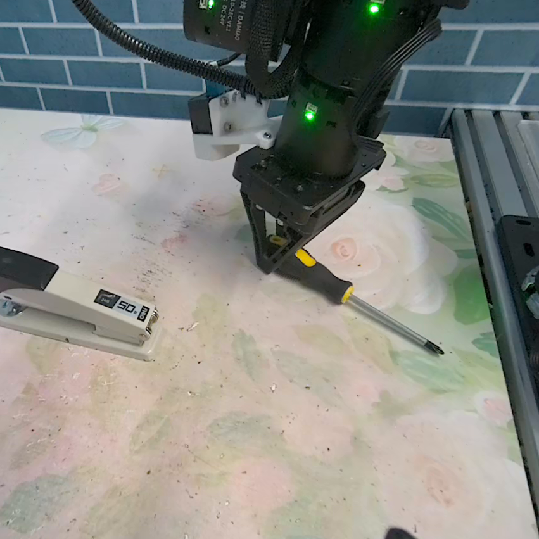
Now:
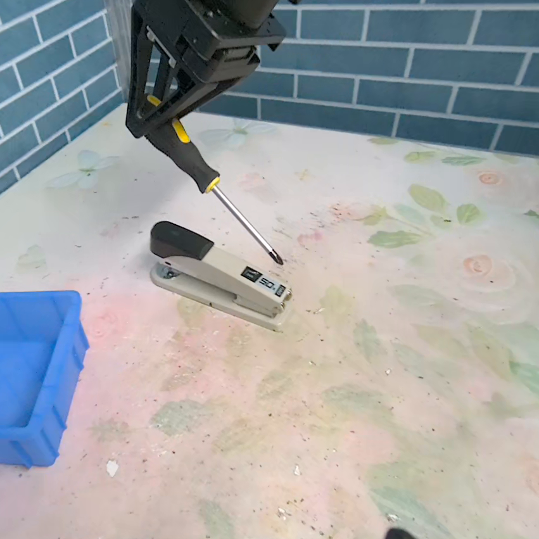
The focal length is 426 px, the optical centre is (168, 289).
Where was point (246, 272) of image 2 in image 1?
[100, 297]
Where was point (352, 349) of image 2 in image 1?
[233, 368]
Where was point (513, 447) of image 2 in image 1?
[408, 449]
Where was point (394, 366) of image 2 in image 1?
[280, 379]
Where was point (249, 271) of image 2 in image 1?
[104, 295]
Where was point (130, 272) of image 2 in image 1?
out of view
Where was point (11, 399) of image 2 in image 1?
out of view
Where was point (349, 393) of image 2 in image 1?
[235, 422]
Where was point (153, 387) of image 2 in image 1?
out of view
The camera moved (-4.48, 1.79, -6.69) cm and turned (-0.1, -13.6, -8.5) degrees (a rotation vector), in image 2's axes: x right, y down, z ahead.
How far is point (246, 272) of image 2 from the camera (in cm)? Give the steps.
Match in image 1: (100, 297)
Lens distortion: small
With the camera's turn undone = (100, 297) rotated by (0.1, 13.6, 8.5) degrees = (201, 294)
Shift in x = 201 - 246 = -45 px
Pixels from centre = 201 - 168 = 33 px
Depth = (focal length * move right - pixels from centre * move ahead) / shift = (426 * (-4.48) - 33 * (-6.69)) / (-45) = (-1908.48 - (-220.77)) / (-45) = -1687.71 / (-45) = 37.5 cm
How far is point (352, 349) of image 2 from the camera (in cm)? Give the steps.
Match in image 1: (233, 368)
Lens distortion: small, but non-square pixels can throw off triangulation
Estimated depth ≈ 36.3 cm
